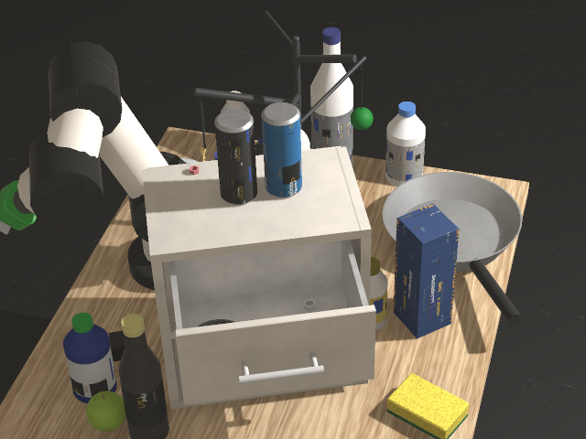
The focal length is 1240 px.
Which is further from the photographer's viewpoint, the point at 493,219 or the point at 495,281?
the point at 493,219

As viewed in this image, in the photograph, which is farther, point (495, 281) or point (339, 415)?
point (495, 281)

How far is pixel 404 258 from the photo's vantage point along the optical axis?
192.5cm

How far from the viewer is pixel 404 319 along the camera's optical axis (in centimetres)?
200.3

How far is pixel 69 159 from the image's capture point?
5.871ft

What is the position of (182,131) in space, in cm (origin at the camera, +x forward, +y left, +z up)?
(242.5, 21.5, 17.2)

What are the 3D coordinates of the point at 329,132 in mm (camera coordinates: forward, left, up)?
(2217, -64, 156)

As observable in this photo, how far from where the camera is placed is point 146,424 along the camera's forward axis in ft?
5.916

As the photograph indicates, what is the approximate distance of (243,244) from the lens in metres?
1.695

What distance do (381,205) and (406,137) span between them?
132mm

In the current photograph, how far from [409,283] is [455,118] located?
68.55 inches

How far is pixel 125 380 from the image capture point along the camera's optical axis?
1748 mm

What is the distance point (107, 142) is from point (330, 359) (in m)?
0.510

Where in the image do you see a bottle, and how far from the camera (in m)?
(405, 145), 2.213 m

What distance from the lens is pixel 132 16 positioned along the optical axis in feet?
13.393

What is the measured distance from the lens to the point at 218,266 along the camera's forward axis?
5.859 feet

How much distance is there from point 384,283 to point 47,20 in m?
2.446

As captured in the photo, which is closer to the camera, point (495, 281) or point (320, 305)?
point (320, 305)
